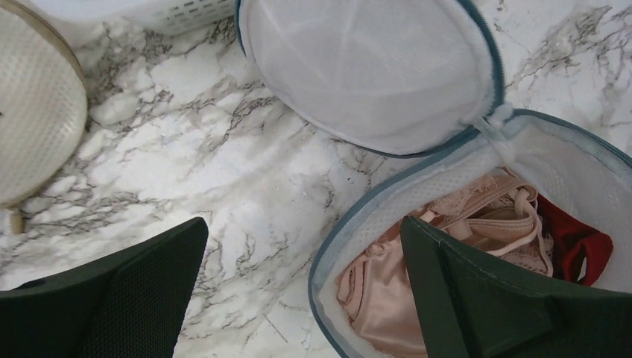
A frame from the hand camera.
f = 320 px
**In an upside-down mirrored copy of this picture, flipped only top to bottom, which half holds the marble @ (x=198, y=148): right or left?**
left

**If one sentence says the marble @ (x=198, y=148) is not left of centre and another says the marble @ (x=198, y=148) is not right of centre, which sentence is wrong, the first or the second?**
the first

